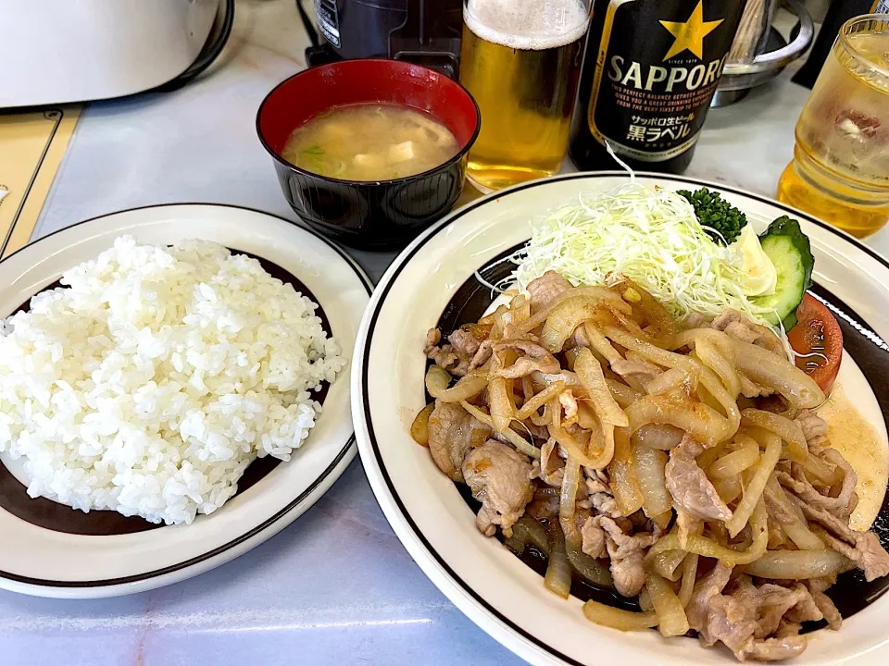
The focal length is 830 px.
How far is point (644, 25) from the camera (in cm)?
37.7
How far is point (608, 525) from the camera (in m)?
0.29
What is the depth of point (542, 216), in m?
0.41
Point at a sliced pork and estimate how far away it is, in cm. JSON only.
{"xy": [498, 485], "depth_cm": 29.7}
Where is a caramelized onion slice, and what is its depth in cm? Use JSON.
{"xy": [799, 564], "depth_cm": 28.5}
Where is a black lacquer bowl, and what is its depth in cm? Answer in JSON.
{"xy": [381, 197], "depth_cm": 36.6}
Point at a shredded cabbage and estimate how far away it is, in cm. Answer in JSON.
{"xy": [639, 251], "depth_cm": 37.6}
